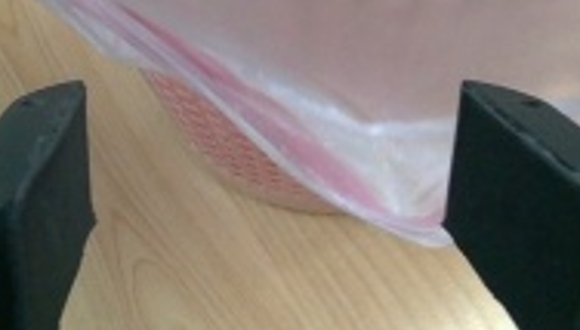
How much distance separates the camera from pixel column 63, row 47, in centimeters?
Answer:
38.5 centimeters.
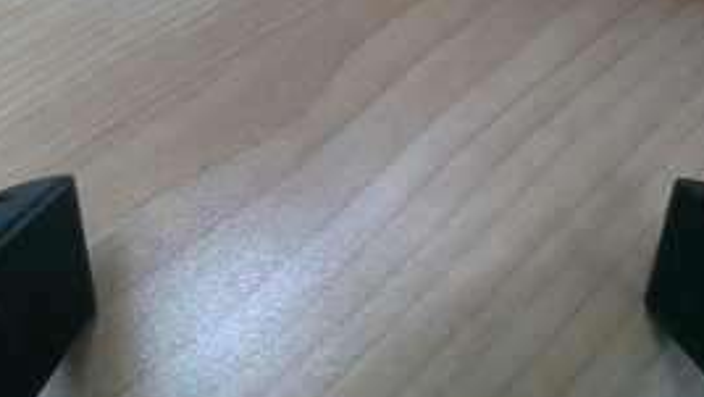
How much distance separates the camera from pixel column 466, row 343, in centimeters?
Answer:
9.8 centimeters.
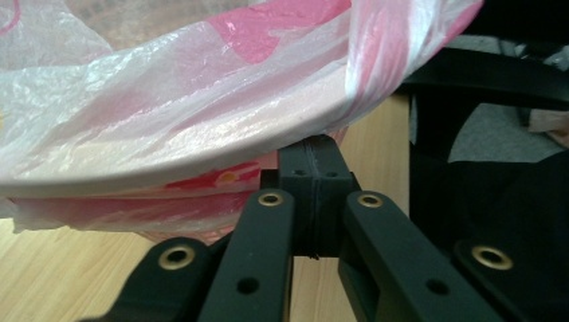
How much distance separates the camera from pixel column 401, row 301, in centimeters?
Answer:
5.2 centimeters.
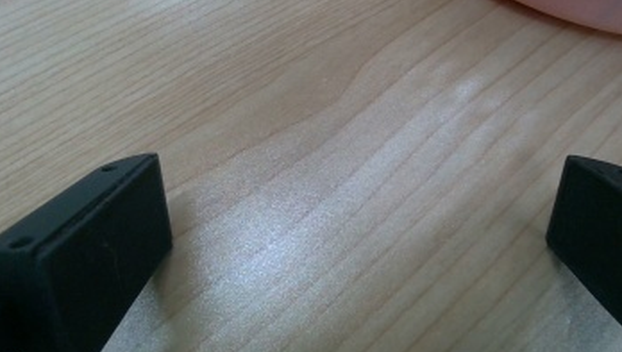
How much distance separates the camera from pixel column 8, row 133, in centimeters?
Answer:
11.6 centimeters.
